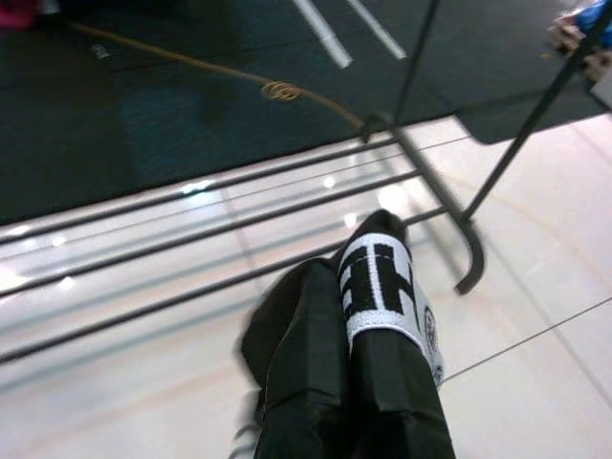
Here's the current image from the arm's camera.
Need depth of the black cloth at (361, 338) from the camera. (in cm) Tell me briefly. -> The depth is 7.1 cm.
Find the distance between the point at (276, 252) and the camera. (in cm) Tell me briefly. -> The point at (276, 252) sits about 85.1 cm away.
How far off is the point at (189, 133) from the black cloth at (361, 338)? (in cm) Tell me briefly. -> Looks like 101.2 cm.
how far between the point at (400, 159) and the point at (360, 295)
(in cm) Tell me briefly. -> Around 102.1 cm, point to point.
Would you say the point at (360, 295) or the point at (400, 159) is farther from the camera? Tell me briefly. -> Looks like the point at (400, 159).
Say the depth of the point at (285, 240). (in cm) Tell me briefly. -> Approximately 87.1 cm.
